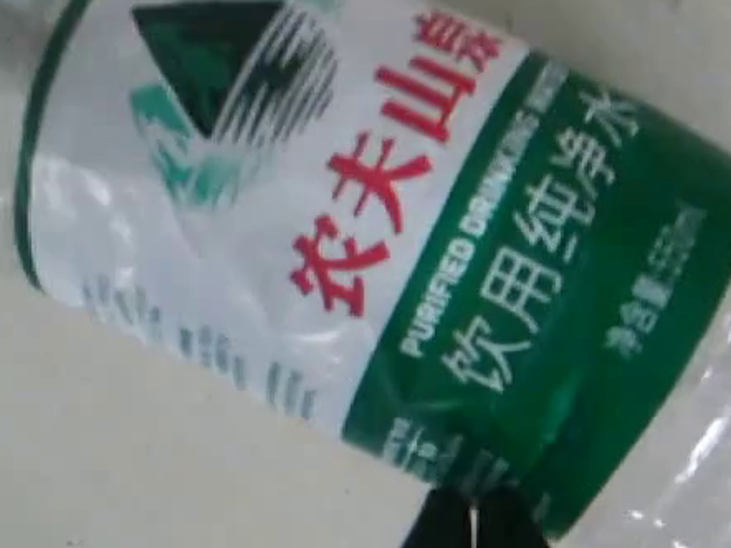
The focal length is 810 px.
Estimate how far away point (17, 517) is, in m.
0.20
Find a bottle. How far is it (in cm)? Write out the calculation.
Position in the image: (303, 177)
Opposite edges: (350, 440), (537, 53)
Size in the image = √((537 − 350)² + (440 − 53)²) = 430 px
Real size ≈ 6.5 cm
Depth = focal length × real size / size in the image = 810 × 6.5 / 430 = 12.2 cm
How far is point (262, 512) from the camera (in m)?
0.19
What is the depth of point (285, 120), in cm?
11.1
